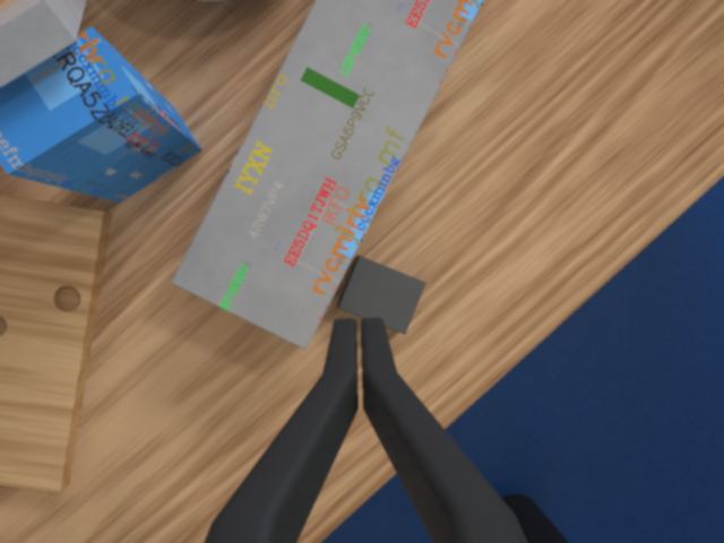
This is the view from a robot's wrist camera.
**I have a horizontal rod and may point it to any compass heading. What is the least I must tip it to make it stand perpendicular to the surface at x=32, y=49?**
56 degrees

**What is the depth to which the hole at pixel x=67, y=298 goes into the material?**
0.8 cm

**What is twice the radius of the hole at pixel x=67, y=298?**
1.6 cm

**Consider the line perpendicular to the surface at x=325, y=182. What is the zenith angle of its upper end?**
0 degrees

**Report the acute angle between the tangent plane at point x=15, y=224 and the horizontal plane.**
0 degrees

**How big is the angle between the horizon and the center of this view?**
86 degrees

